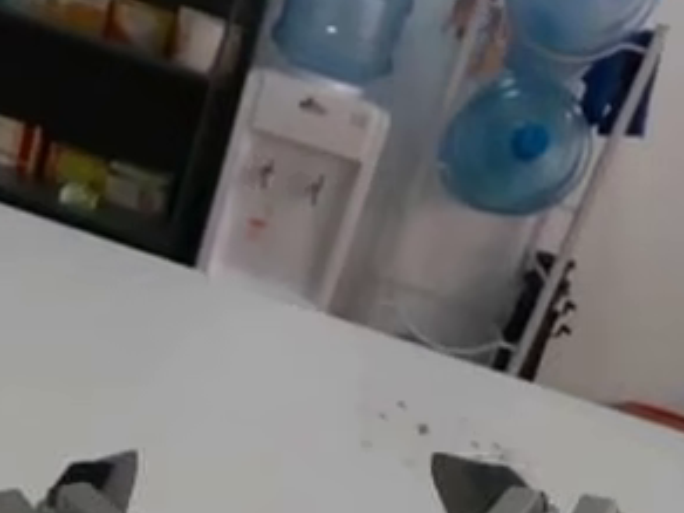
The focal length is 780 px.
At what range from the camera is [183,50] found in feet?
5.356

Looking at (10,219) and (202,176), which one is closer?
(10,219)

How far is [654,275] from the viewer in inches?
77.37

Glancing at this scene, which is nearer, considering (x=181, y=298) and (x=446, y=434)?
(x=446, y=434)

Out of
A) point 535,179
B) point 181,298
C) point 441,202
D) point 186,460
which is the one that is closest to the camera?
point 186,460

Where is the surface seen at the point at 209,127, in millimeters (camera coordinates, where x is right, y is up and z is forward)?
(-291, 278, 1675)

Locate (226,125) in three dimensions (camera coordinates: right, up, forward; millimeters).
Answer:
(-267, 296, 1757)

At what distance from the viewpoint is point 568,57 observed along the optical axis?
4.940ft

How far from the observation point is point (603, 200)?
191.4 cm

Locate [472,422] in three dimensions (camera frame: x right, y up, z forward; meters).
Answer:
(0.091, -0.120, 0.565)

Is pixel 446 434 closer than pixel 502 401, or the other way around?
pixel 446 434

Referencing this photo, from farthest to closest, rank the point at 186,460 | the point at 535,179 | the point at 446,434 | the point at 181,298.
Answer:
1. the point at 535,179
2. the point at 181,298
3. the point at 446,434
4. the point at 186,460

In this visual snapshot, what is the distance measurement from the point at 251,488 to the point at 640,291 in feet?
5.750

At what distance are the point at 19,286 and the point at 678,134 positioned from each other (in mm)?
1687

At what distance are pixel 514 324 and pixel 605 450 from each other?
4.340 ft

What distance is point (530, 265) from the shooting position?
6.327ft

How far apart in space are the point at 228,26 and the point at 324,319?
1.081 meters

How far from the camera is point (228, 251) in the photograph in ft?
5.362

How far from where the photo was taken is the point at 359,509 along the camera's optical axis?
418 millimetres

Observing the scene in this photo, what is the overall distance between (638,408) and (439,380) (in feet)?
5.224

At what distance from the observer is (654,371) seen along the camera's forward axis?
204.0 cm

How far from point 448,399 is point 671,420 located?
5.423ft

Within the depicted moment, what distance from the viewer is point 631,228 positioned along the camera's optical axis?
1.933 metres
